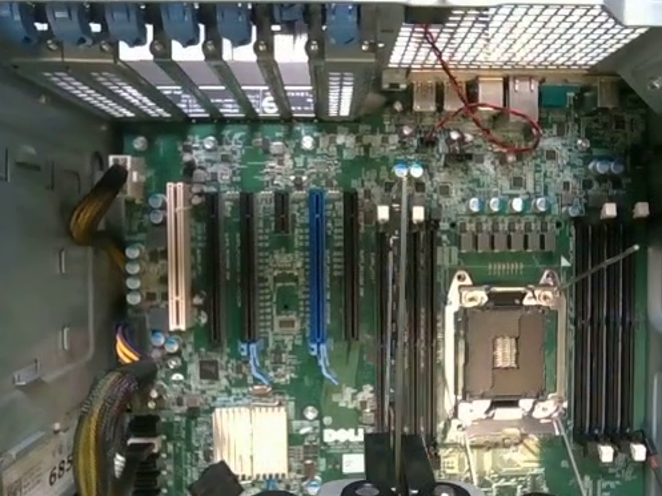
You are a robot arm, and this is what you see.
Operator: the depth at the spot at (513, 442), in cm?
Robot: 32.4
Operator: The spot at (337, 59) vs the spot at (542, 212): is the first one farther from the camera?
Robot: nope
Operator: closer to camera: the spot at (508, 416) or the spot at (255, 36)?
Robot: spot at (255, 36)
Operator: Estimate the camera's range to the spot at (143, 475). Use cm.
Robot: 31.5
Operator: Checking: how far is the spot at (179, 436) from my camera right now, in cm?
Robot: 32.3
